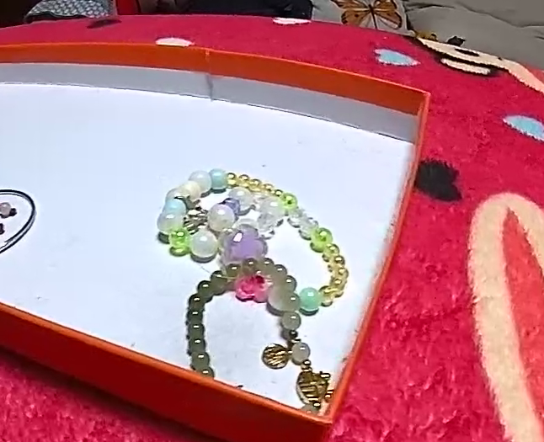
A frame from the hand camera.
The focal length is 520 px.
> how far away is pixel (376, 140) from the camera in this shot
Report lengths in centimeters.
26.2 centimeters.
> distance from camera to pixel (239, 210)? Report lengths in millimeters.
197 millimeters.
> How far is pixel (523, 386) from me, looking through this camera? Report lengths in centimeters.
15.2 centimeters.
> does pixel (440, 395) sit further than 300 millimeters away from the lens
No.
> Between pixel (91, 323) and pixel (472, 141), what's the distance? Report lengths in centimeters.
22.0 centimeters.
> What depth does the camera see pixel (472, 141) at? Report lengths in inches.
10.7 inches.
